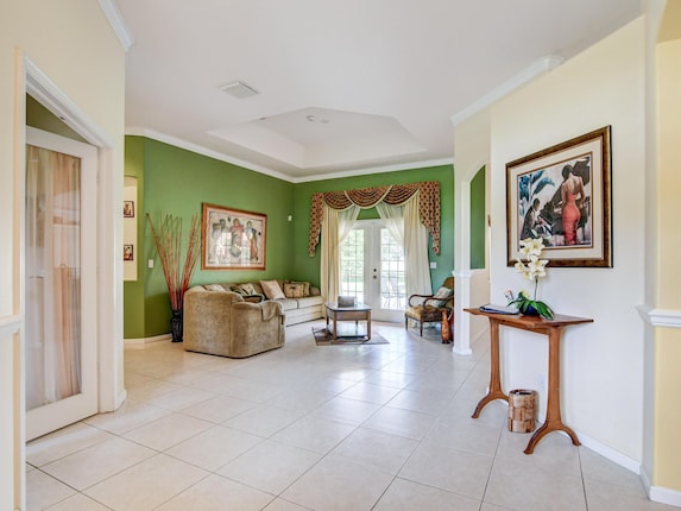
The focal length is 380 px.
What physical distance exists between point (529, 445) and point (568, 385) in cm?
56

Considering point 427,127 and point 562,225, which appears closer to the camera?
point 562,225

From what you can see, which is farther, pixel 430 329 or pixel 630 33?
pixel 430 329

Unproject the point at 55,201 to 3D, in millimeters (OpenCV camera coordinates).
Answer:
(-2137, -406, 2925)

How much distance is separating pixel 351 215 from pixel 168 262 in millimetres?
3634

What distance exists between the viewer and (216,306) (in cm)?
503

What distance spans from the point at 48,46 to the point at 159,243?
3908 millimetres

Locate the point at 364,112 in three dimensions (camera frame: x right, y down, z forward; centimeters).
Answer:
(31, -183, 485)

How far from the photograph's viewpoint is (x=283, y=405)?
3.34m

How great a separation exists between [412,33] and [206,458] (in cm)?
358

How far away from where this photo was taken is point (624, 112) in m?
2.37

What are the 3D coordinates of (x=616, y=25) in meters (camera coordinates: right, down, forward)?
(2.24, -1.87, 3.01)

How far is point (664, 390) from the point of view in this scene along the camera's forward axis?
2.00m

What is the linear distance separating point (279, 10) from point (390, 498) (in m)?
3.39

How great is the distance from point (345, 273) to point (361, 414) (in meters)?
5.04

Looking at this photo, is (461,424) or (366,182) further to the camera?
(366,182)

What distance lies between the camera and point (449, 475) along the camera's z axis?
2.24 m

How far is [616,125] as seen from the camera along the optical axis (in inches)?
95.2

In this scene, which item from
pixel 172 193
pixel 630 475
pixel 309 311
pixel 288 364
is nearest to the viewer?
pixel 630 475

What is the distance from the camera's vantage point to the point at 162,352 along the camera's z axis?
523 centimetres

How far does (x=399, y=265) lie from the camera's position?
7538 mm

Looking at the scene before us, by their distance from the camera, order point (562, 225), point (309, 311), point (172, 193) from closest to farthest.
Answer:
point (562, 225)
point (172, 193)
point (309, 311)

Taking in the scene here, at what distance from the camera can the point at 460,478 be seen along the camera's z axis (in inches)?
87.2
